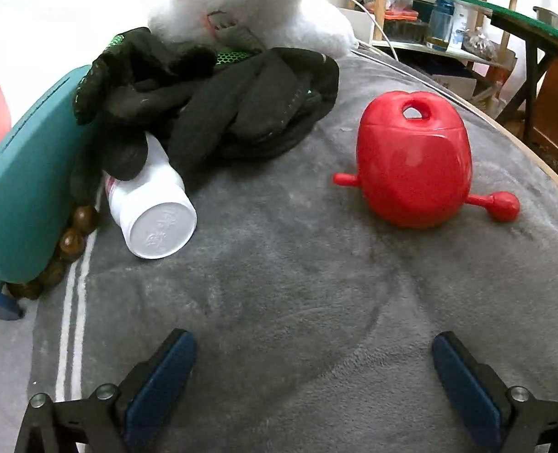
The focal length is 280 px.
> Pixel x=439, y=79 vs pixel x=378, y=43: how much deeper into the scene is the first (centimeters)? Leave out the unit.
10.1
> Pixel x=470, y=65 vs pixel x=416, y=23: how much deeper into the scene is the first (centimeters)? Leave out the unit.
13.7
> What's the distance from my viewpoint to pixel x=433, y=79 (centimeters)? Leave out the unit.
53.1
